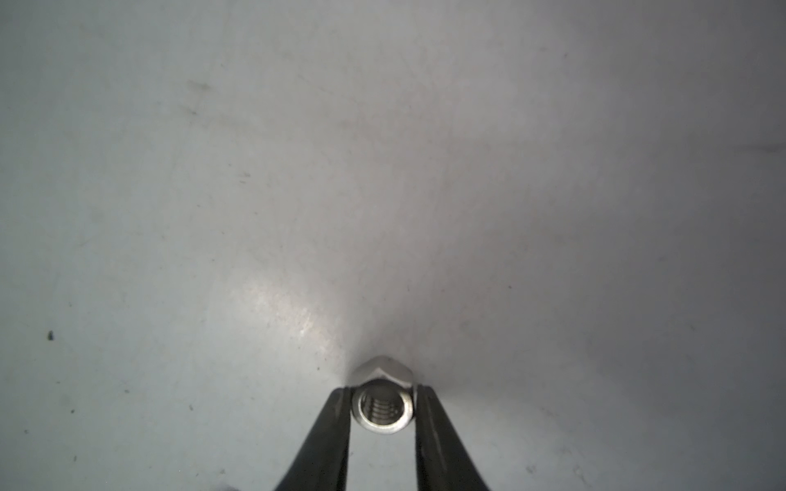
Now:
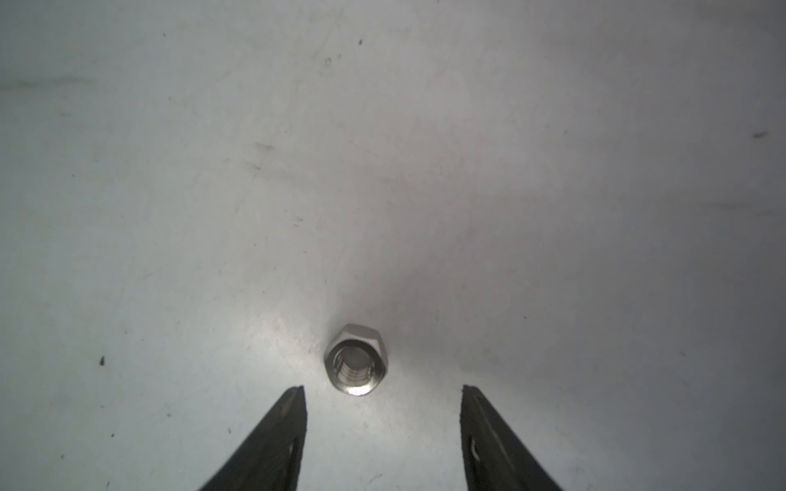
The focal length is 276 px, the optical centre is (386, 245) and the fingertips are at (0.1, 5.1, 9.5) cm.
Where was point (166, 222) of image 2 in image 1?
[96, 179]
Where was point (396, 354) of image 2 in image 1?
[364, 329]
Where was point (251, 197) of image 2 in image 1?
[190, 149]
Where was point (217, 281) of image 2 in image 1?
[161, 248]
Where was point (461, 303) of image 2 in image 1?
[436, 271]
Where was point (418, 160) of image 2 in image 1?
[382, 97]
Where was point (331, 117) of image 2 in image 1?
[275, 44]
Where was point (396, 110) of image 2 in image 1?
[353, 32]
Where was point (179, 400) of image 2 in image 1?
[136, 376]
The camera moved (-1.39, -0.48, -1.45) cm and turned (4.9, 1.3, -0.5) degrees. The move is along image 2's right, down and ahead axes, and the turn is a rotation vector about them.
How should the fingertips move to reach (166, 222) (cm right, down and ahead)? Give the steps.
Match in image 1: (96, 179)
Lens distortion: small
Corrected for the turn = (96, 179) rotated by (-4.9, -1.3, 0.5) degrees = (88, 200)
Disparity in x = 88 - 166 = -78 px
Pixels from centre = 88 - 386 = -298 px
Depth = (focal length * move right - pixels from centre * move ahead) / disparity = (276 * (-1.39) - (-298) * (-1.45)) / (-78) = (-383.64 - 432.1) / (-78) = -815.74 / (-78) = 10.5 cm
Right of the camera = (x - centre x) * depth / focal length = (166 - 386) * 10.5 / 276 = -8.4 cm
Down from the camera = (y - centre y) * depth / focal length = (222 - 245) * 10.5 / 276 = -0.9 cm
From the fingertips = (right, down, depth) - fingertips = (-8.4, -0.9, 10.5) - (0.1, 5.1, 9.5) = (-8.5, -6.0, 1.0) cm
Would closing now pinch that exact spot? no
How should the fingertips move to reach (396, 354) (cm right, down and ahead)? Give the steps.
Match in image 1: (364, 329)
Lens distortion: small
Corrected for the turn = (364, 329) rotated by (-4.9, -1.3, 0.5) degrees = (356, 356)
Disparity in x = 356 - 396 = -40 px
Pixels from centre = 356 - 386 = -30 px
Depth = (focal length * move right - pixels from centre * move ahead) / disparity = (276 * (-1.39) - (-30) * (-1.45)) / (-40) = (-383.64 - 43.5) / (-40) = -427.14 / (-40) = 10.7 cm
Right of the camera ≈ 0.4 cm
Down from the camera ≈ 4.0 cm
From the fingertips = (right, down, depth) - fingertips = (0.4, 4.0, 10.7) - (0.1, 5.1, 9.5) = (0.3, -1.1, 1.2) cm
Would closing now pinch that exact spot? no
